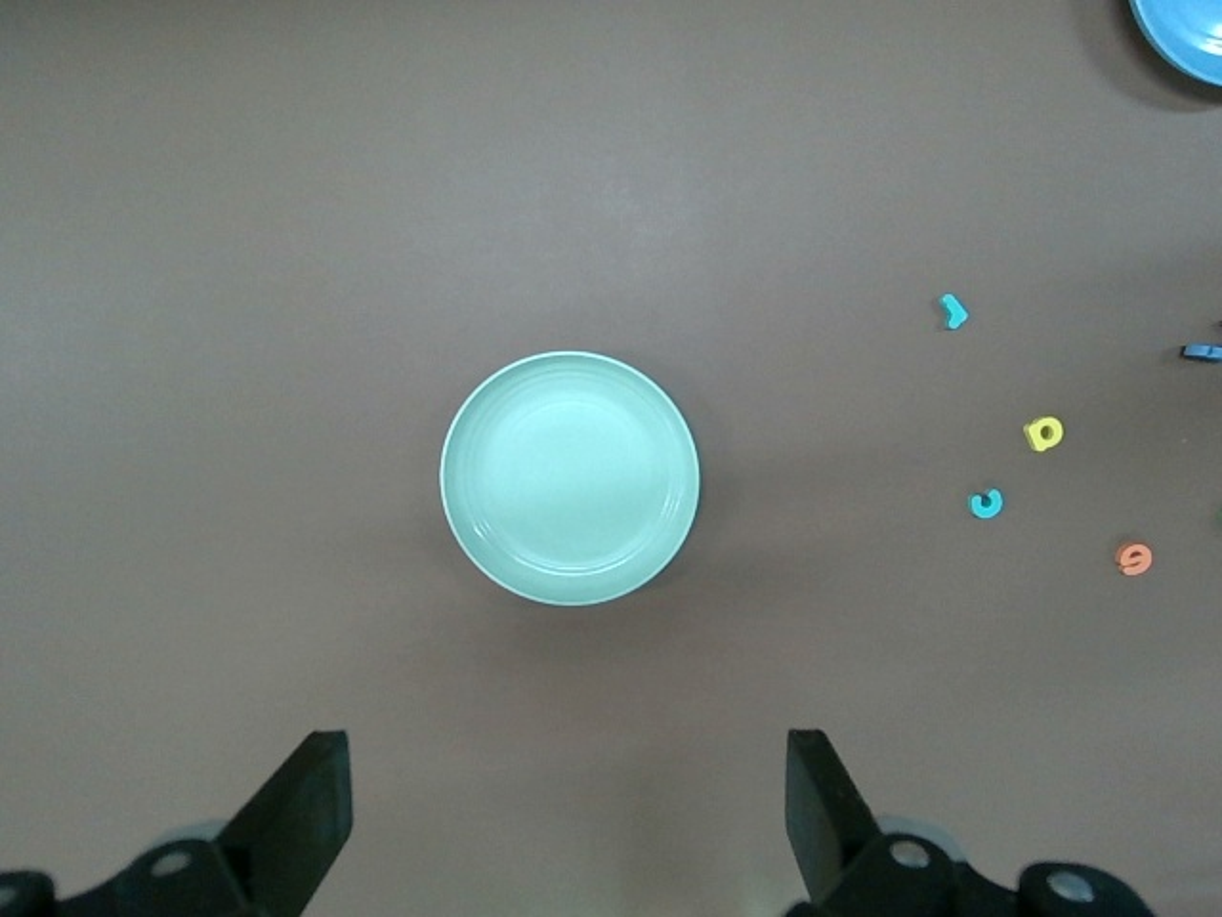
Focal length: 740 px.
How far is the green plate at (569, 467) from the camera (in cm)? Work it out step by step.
Real span ≈ 19.6 cm
Opposite edges: (442, 478), (697, 478)
Span in the image = 697 - 442 = 255 px
Distance from the camera = focal length * real span / span in the image = 740 * 19.6 / 255 = 56.9 cm
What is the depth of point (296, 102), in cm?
54.0
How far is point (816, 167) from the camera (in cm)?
55.0
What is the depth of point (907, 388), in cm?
57.8
